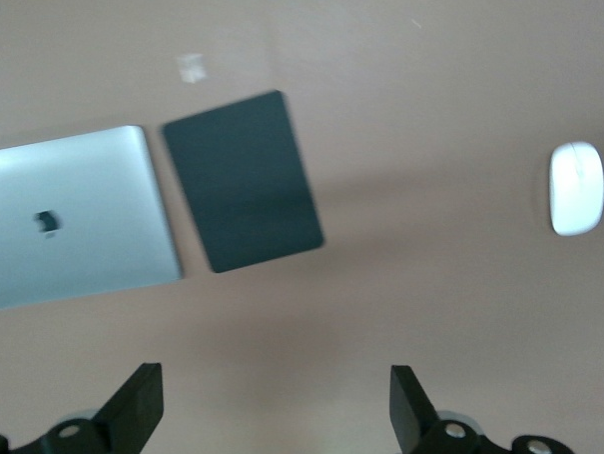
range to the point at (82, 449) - 10 cm
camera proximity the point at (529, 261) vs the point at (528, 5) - the point at (528, 5)
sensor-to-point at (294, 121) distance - 47 cm
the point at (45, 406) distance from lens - 61 cm
